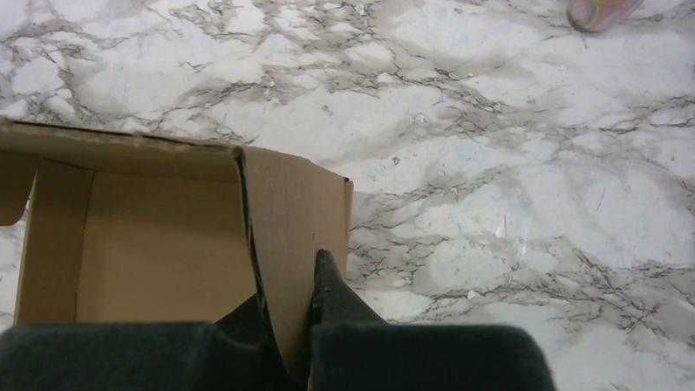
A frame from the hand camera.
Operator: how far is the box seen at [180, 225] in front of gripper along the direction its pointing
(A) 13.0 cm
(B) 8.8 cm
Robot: (A)
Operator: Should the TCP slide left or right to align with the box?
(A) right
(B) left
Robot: (B)
